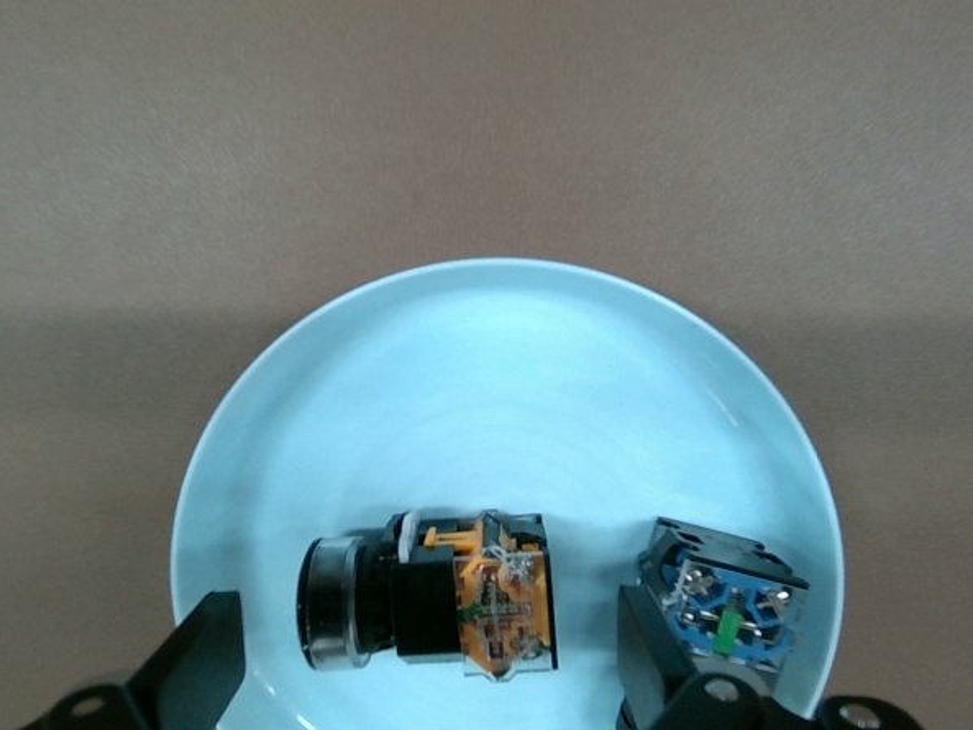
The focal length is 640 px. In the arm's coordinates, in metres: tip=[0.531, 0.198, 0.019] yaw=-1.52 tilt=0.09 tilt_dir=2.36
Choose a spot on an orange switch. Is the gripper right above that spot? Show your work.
Orange switch: at (438, 611)
Going straight down, the gripper lands at: (434, 601)
Gap right in the image ≈ 0.001 m
Gap up in the image ≈ -0.002 m
Image right, in the arm's axes = (cos(yaw), sin(yaw)) = (cos(-1.52), sin(-1.52)) = (0.051, -0.999)
Image up, in the arm's axes = (-sin(yaw), cos(yaw)) = (0.999, 0.051)
Move = gap right × image right + gap up × image up = 0.001 × (0.051, -0.999) + (-0.002) × (0.999, 0.051) = (-0.002, -0.001) m
Goal = tip + move = (0.531, 0.198) + (-0.002, -0.001) = (0.529, 0.197) m
Length of the move = √((-0.002)² + (-0.001)²) = 0.002 m
Lined up (within 0.02 m)? 0.002 < 0.02, so yes
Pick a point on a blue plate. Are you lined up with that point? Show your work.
Blue plate: at (486, 355)
Going straight down, the gripper lands at: (434, 601)
Gap right in the image ≈ 0.013 m
Gap up in the image ≈ 0.060 m
Image right, in the arm's axes = (cos(yaw), sin(yaw)) = (cos(-1.52), sin(-1.52)) = (0.051, -0.999)
Image up, in the arm's axes = (-sin(yaw), cos(yaw)) = (0.999, 0.051)
Move = gap right × image right + gap up × image up = 0.013 × (0.051, -0.999) + 0.060 × (0.999, 0.051) = (0.061, -0.010) m
Goal = tip + move = (0.531, 0.198) + (0.061, -0.010) = (0.592, 0.188) m
Length of the move = √(0.061² + (-0.010)²) = 0.062 m
Lined up (within 0.02 m)? 0.062 ≥ 0.02, so no
